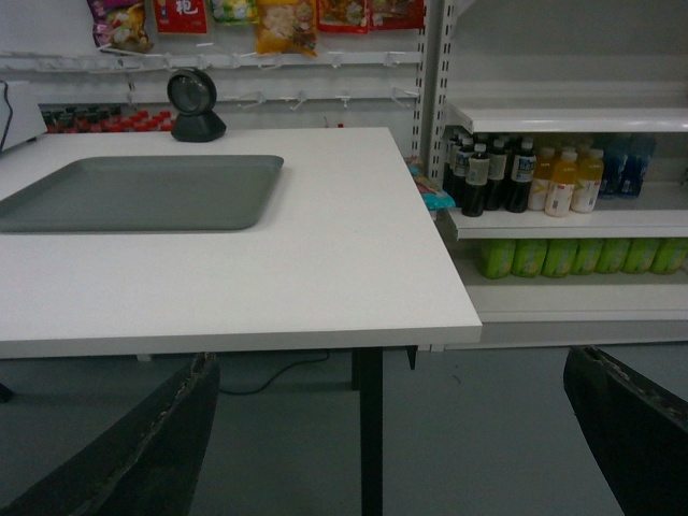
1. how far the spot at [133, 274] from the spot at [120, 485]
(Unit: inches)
Approximately 16.4 inches
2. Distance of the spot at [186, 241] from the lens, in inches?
Approximately 19.5 inches
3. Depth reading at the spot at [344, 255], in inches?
Approximately 18.4 inches
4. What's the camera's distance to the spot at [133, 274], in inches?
Approximately 17.2 inches
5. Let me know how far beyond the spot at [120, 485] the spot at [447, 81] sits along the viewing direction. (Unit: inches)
Approximately 50.2 inches
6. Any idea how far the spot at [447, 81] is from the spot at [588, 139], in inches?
Approximately 19.7 inches
